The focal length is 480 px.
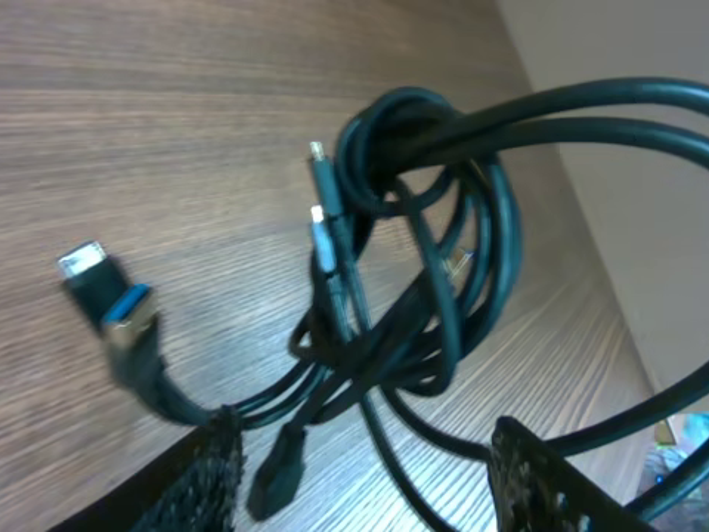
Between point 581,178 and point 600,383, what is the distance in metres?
0.320

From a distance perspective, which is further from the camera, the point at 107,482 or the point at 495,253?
the point at 107,482

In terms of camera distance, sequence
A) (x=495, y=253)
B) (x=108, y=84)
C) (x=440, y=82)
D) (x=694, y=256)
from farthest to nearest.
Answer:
(x=694, y=256) > (x=440, y=82) > (x=108, y=84) > (x=495, y=253)

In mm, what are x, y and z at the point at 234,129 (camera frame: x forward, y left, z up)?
(317, 79, 90)

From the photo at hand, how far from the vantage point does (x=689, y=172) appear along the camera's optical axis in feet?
2.113

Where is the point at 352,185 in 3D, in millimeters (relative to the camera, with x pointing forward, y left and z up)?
(145, 1, 24)

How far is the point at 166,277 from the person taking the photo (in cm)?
25.8

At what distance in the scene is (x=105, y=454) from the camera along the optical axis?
0.216m

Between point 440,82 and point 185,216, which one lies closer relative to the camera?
point 185,216

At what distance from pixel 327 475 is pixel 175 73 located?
26.4 cm

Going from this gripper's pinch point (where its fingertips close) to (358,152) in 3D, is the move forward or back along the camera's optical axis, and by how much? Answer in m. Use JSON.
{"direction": "forward", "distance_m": 0.047}

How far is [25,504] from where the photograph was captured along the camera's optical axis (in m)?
0.193

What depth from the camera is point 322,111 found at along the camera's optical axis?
0.384 m

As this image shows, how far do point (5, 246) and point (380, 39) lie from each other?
14.98 inches

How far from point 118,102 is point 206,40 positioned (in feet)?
0.285

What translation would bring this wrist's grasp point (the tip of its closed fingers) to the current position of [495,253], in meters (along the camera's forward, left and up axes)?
(0.033, -0.036, 0.037)

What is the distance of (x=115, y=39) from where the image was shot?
0.276 meters

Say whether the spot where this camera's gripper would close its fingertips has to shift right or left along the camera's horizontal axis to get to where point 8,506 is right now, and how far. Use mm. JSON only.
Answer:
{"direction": "left", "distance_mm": 137}

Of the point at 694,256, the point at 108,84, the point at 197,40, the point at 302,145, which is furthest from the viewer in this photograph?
the point at 694,256

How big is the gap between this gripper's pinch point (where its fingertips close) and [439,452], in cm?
30.0

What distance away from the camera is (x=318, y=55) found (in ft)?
1.308

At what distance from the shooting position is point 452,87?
1.812 ft

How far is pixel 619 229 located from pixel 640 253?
4.7 centimetres

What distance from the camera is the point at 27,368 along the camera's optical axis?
0.675 feet

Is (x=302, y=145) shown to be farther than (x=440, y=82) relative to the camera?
No

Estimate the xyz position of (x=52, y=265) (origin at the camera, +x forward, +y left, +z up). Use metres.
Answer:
(0.223, 0.138, 0.000)

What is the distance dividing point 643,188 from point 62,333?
0.742 m
